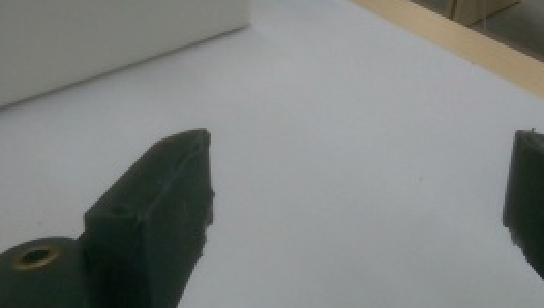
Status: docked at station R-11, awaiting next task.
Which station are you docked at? R-11
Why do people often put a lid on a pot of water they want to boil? The lid traps heat, so the water boils sooner.
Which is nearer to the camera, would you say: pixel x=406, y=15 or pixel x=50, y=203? Pixel x=50, y=203
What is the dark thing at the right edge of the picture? A gripper finger
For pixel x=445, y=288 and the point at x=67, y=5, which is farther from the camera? The point at x=67, y=5
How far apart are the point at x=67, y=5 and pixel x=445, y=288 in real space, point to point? Roughly 31.4 cm
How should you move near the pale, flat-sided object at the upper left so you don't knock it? Approach it slowly and keep your fingers clear of its side until you mean to touch it.
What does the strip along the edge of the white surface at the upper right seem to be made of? Wood
